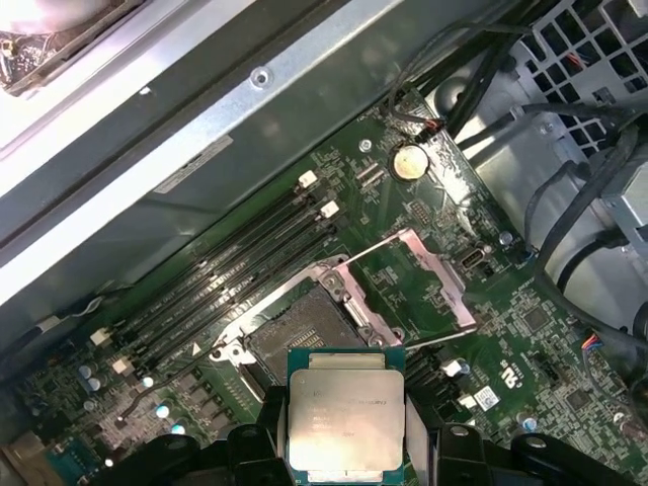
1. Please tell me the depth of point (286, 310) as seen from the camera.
It's about 241 mm away.
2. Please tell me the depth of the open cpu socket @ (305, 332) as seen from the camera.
It's about 242 mm away.
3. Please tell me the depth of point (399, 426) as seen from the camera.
It's about 149 mm away.
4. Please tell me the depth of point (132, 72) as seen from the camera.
It's about 259 mm away.
